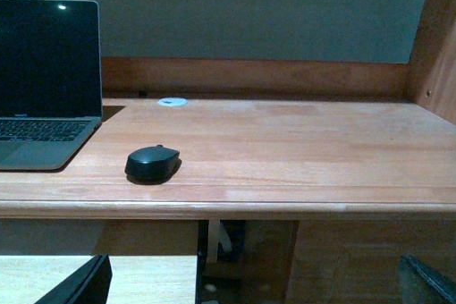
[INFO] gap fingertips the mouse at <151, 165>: 35.4 centimeters
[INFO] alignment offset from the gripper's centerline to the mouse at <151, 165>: 8.9 centimeters to the left, then 12.9 centimeters down
